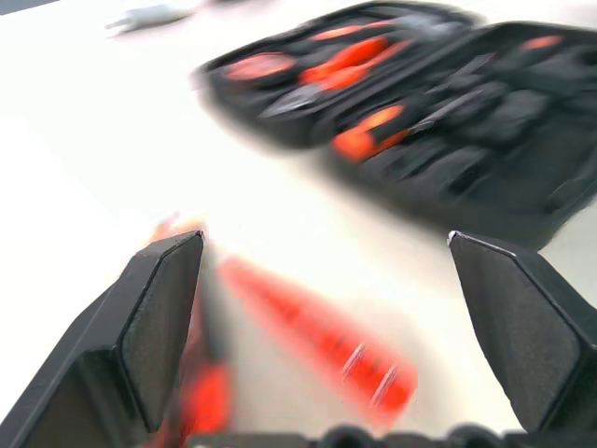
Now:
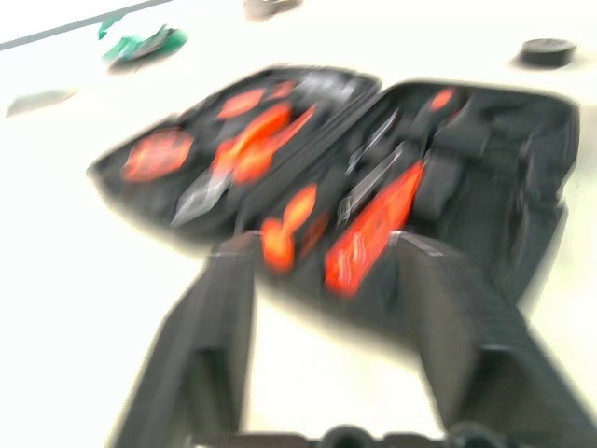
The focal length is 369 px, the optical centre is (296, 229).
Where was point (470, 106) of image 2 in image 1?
[570, 50]
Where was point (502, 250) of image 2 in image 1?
[564, 173]
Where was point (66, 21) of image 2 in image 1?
out of view
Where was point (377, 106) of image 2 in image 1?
[471, 44]
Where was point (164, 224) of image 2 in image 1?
[259, 117]
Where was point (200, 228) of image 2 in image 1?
[288, 124]
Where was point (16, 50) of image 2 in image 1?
out of view
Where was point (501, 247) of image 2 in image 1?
[563, 171]
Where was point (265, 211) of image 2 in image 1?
[347, 116]
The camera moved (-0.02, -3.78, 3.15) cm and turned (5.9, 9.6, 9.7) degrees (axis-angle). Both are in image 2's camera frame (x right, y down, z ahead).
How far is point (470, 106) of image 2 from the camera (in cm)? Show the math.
In image 1: (570, 50)
Lens distortion: too large to triangulate
Estimated depth ≈ 27.1 cm
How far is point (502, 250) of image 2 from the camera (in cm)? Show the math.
In image 1: (564, 173)
Lens distortion: small
Without the rotation = (564, 173) rotated by (-5.9, -9.6, -9.7) degrees = (468, 180)
Parallax in y = 180 − 250 = -70 px
Pixels from centre = 180 − 229 = -49 px
Depth = (focal length × move down − pixels from centre × move ahead) / parallax = (369 × (-3.78) − (-49) × 3.15) / (-70) = (-1394.82 − (-154.35)) / (-70) = -1240.47 / (-70) = 17.7 cm
